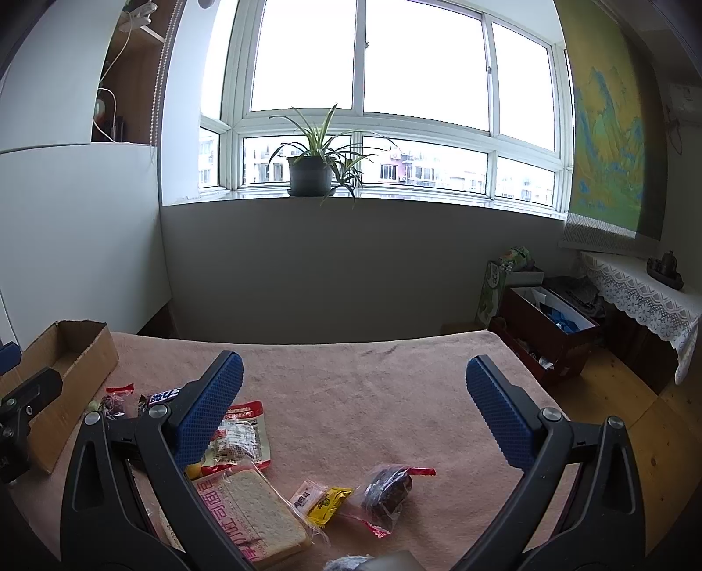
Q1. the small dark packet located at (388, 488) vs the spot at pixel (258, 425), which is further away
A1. The spot at pixel (258, 425) sits farther back.

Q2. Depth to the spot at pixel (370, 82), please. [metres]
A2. Approximately 1.269 metres.

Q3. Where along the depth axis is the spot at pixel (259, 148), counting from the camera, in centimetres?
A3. Roughly 135.9 centimetres.

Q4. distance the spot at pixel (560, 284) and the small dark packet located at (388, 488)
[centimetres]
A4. Best guess: 102.3 centimetres.

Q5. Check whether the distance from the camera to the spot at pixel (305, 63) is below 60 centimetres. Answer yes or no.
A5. No.

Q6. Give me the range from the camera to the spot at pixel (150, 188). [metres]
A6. It's 0.624 metres away.

